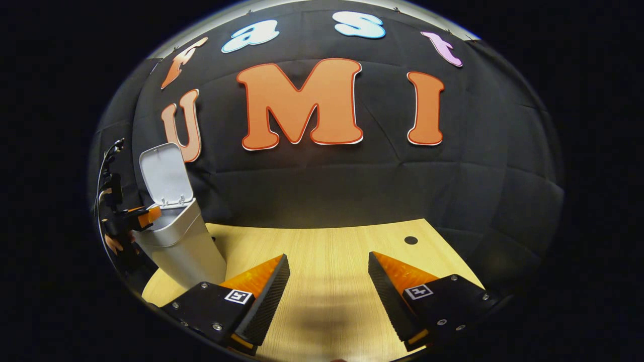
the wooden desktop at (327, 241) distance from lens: 589 millimeters
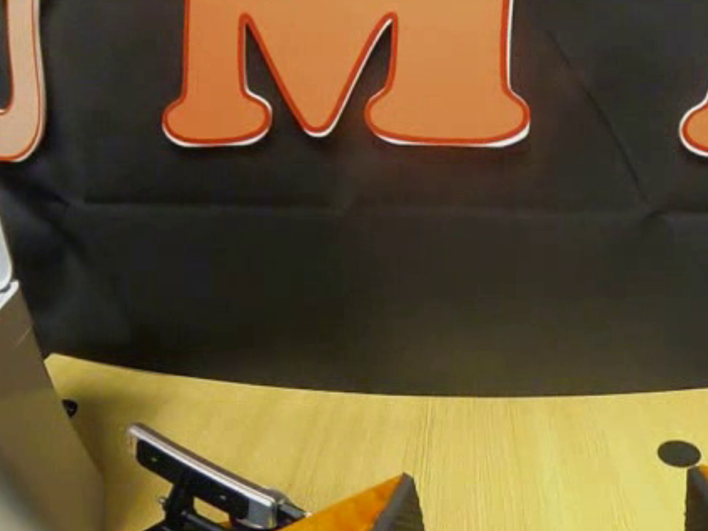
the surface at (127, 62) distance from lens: 514 millimeters
